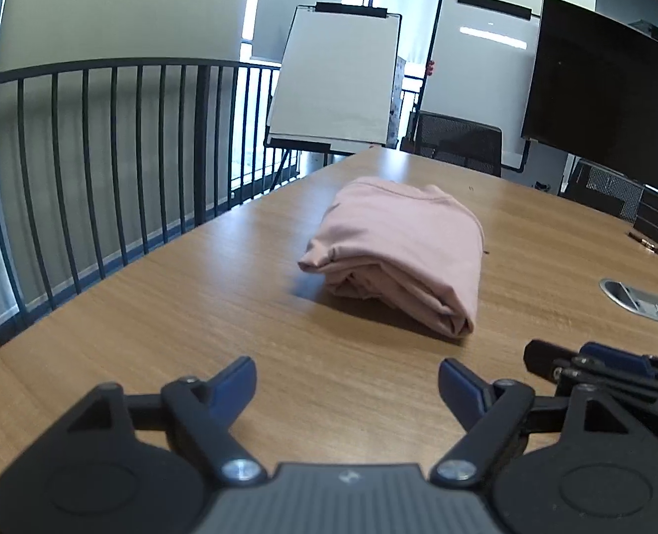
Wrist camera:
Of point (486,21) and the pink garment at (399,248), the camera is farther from point (486,21).
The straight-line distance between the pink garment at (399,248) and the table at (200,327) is 13.1 cm.
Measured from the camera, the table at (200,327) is 20.7 cm away.
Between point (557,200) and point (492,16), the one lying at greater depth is point (492,16).
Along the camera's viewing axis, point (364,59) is 140.2 cm out.
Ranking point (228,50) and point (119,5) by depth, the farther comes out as point (228,50).
